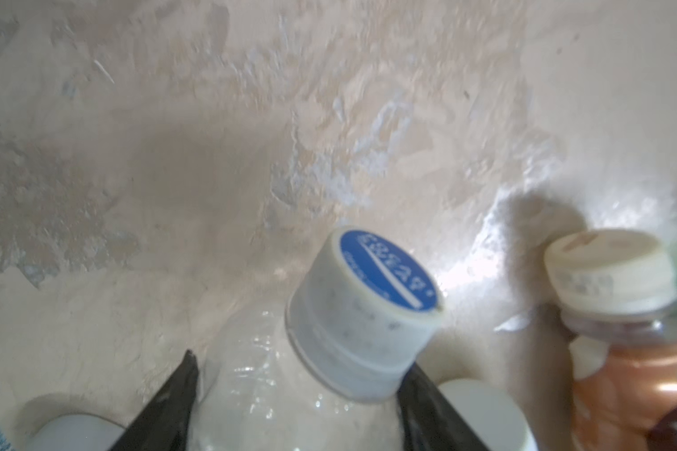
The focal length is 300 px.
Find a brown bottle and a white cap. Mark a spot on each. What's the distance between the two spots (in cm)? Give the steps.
Brown bottle: pixel (653, 413), depth ≈ 9.7 cm
White cap: pixel (612, 274), depth ≈ 9.8 cm
Difference in the image plane ≈ 4.4 cm
Depth difference = 9.8 - 9.7 = 0.1 cm
Straight-line distance = √(difference in the image plane² + depth difference²) = √(4.4² + 0.1²) = 4.4 cm
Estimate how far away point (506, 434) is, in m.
0.11
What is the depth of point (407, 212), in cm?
13.1
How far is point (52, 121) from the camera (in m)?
0.14
